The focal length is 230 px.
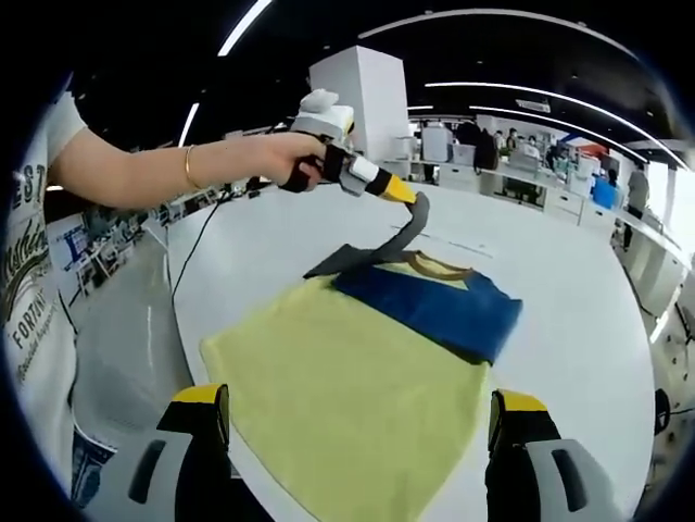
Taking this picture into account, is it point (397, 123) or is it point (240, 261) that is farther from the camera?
point (397, 123)

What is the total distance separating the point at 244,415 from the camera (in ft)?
0.683

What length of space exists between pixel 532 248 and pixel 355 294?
19.02 inches

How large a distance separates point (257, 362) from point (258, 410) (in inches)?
2.88

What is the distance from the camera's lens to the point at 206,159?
0.191 meters

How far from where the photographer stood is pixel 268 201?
3.604ft

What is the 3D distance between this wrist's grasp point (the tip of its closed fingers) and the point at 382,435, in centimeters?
11.3

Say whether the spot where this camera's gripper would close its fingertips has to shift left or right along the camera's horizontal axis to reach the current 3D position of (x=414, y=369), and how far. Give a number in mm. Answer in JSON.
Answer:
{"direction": "right", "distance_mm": 56}

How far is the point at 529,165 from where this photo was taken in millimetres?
2302

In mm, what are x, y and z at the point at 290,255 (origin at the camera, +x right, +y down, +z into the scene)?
(-157, -65, 529)

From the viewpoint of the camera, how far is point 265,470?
0.156 meters

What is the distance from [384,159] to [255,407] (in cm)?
302.9

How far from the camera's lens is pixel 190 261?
0.592 metres

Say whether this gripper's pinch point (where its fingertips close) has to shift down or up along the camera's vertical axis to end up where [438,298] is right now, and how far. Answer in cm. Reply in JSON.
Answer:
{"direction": "up", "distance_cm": 3.0}

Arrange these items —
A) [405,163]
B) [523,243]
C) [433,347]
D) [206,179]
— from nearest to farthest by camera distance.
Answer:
[206,179] → [433,347] → [523,243] → [405,163]

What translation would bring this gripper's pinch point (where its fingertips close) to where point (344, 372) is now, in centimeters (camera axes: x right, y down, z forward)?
(-2.5, 5.1, 12.9)

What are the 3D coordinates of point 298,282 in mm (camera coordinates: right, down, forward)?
(-112, 0, 430)

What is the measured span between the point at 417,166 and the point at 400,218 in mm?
2375

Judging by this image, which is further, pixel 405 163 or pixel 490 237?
pixel 405 163

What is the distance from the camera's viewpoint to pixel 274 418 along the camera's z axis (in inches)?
8.20

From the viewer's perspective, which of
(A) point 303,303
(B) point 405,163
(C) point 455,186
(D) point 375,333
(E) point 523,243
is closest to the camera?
(D) point 375,333

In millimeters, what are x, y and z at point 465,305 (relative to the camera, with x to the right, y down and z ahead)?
(167, 35, 324)

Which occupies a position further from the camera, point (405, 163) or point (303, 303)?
point (405, 163)

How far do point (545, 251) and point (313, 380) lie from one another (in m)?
0.613

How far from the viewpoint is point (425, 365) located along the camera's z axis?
25.2cm

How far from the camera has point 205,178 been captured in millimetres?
203

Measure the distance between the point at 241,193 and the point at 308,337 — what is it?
153.7cm
